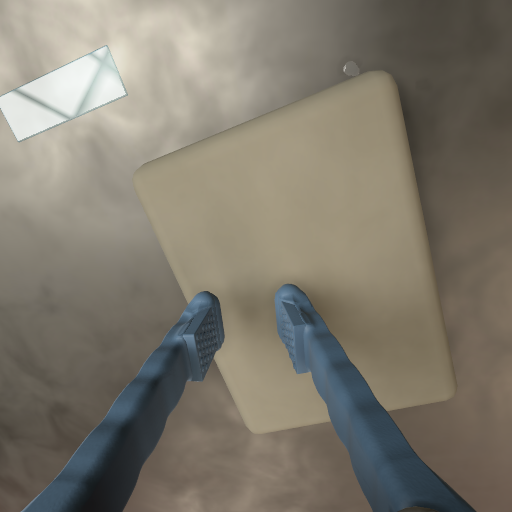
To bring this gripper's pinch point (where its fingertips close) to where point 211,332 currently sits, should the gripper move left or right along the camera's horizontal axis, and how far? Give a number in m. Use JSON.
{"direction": "left", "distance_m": 0.019}

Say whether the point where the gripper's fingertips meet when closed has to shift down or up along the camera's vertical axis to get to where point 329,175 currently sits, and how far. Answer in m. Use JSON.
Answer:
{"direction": "up", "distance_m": 0.077}

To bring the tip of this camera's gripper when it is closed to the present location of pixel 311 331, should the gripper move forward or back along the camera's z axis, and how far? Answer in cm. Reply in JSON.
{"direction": "back", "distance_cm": 4.2}

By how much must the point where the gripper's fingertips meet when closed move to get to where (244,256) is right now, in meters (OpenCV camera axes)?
(-0.003, -0.033, 0.015)

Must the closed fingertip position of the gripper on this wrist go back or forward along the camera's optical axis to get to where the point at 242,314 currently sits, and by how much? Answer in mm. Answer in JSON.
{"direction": "forward", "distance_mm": 28}

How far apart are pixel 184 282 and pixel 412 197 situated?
0.14 m

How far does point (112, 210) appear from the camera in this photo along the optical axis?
0.700ft

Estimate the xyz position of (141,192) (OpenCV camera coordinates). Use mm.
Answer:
(-68, -38, 183)

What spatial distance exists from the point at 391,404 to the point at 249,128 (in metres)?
0.20

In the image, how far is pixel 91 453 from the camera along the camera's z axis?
0.273 feet

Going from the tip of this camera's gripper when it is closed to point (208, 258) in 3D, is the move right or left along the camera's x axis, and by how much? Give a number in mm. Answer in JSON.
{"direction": "left", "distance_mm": 26}

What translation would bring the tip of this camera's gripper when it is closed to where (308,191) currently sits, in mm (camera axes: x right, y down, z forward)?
(33, -69, -2)

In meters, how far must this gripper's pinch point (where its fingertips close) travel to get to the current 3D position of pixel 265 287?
0.03

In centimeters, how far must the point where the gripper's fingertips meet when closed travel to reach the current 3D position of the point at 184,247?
5.9

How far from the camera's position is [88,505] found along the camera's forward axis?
0.07 meters

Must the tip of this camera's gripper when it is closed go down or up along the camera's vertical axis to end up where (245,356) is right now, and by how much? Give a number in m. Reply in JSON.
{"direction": "down", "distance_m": 0.037}

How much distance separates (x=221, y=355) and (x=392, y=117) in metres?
0.18

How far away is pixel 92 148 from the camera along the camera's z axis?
0.20 metres

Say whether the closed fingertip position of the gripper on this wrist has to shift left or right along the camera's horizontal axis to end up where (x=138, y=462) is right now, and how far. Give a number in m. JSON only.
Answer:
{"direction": "left", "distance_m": 0.033}

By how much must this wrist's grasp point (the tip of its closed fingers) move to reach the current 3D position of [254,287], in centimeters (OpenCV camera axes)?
(0.3, -1.3, 2.1)
